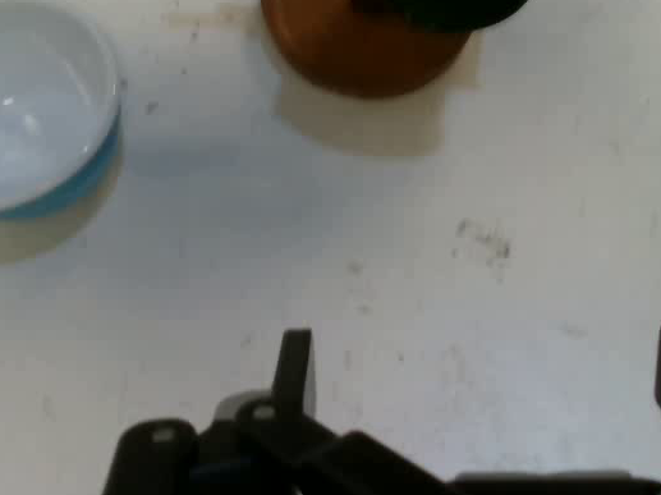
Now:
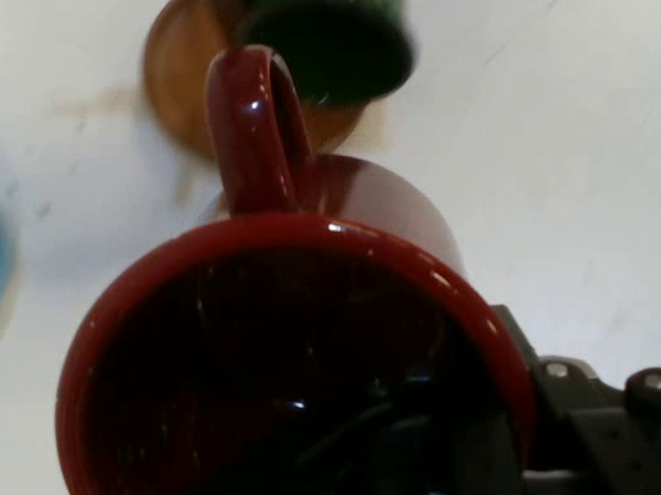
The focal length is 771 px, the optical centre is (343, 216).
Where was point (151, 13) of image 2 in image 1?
out of view
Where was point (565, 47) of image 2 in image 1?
out of view
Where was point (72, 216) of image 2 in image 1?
[177, 114]
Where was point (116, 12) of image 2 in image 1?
out of view
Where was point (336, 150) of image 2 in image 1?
[433, 83]
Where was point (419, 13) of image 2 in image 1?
out of view
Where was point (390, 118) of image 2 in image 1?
[487, 61]
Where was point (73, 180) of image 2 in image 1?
[182, 83]
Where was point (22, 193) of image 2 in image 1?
[132, 89]
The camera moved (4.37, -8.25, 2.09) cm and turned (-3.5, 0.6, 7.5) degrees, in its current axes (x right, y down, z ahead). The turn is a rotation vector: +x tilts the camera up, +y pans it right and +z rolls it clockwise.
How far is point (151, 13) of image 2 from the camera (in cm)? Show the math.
Match in image 1: out of view, so can't triangulate
Depth by eye ≈ 52.4 cm
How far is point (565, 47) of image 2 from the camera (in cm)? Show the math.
Match in image 1: out of view, so can't triangulate
Depth by eye ≈ 48.5 cm
